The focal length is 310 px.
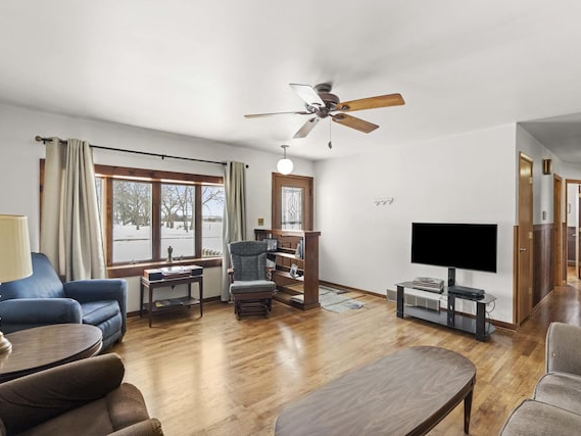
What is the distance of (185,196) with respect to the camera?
4749 mm

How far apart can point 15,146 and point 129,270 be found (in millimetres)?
1877

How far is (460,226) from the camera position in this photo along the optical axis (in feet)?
13.0

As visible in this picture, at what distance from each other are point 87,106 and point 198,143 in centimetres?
165

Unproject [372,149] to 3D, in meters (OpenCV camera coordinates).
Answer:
(1.39, -1.17, 5.33)

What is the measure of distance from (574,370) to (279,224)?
4.49 meters

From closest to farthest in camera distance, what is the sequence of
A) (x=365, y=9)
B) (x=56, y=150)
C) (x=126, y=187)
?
1. (x=365, y=9)
2. (x=56, y=150)
3. (x=126, y=187)

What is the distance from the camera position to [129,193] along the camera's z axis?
4.22 metres

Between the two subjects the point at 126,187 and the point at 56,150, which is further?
the point at 126,187

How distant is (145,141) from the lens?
13.8ft

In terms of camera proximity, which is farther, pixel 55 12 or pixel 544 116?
pixel 544 116

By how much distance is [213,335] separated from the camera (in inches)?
141

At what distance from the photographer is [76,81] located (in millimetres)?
2644

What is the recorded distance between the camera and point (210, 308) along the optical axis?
15.0 ft

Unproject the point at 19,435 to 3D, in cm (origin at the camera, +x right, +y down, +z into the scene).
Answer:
(-117, 94, 130)

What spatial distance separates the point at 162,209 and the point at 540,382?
441 centimetres

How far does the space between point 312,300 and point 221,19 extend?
377cm

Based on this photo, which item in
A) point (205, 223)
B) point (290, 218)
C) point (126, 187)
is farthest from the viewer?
point (290, 218)

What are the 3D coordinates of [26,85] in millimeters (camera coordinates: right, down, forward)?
(-2394, -1201, 2733)

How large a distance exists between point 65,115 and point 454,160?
16.4 ft

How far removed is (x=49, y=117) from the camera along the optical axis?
11.5 ft

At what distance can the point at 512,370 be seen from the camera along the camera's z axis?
2.86 m

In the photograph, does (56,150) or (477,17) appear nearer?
(477,17)
